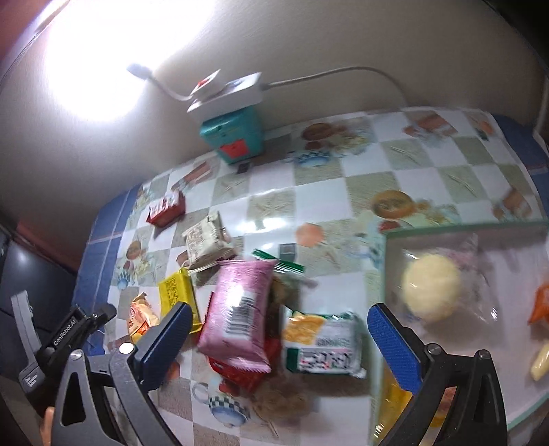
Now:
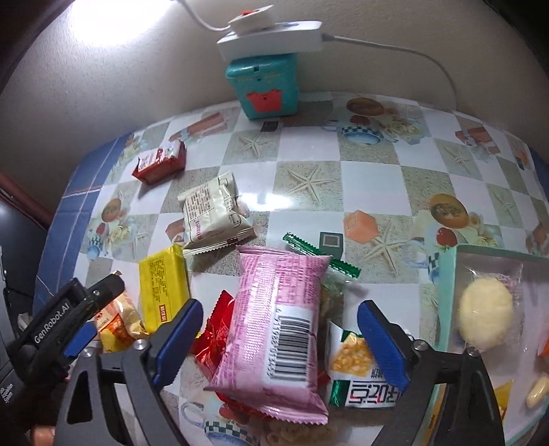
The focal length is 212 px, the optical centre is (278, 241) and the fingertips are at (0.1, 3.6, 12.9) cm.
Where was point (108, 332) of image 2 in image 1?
[138, 334]
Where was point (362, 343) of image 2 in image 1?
[304, 318]
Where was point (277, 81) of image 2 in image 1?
[238, 132]
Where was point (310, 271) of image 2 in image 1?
[256, 269]
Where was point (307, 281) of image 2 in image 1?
[254, 276]
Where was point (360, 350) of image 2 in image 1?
[304, 324]
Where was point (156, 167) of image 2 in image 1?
[164, 214]
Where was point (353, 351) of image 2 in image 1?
[299, 325]
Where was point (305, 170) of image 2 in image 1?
[268, 200]
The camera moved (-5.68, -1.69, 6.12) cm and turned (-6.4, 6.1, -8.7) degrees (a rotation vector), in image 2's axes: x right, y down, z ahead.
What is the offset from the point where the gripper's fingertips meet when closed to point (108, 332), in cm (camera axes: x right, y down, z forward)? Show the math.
Same point in image 1: (138, 334)
Lens distortion: too large to triangulate
Estimated depth ≈ 13.0 cm
Right of the camera ≈ -15.2 cm
Down from the camera ≈ 8.1 cm
Offset = (right, down, depth) - fingertips = (-15.2, 8.1, 13.0) - (0.1, 3.6, 12.9) = (-15.3, 4.5, 0.1) cm
Would closing now pinch that exact spot? no
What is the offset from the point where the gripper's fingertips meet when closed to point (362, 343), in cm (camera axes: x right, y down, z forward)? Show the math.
Same point in image 1: (304, 318)
Lens distortion: too large to triangulate
Estimated depth ≈ 11.3 cm
Right of the camera ≈ 5.2 cm
Down from the camera ≈ 6.3 cm
Offset = (right, down, depth) - fingertips = (5.2, 6.3, 11.3) - (0.1, 3.6, 12.9) = (5.1, 2.7, -1.6) cm
Would closing now pinch that exact spot? no
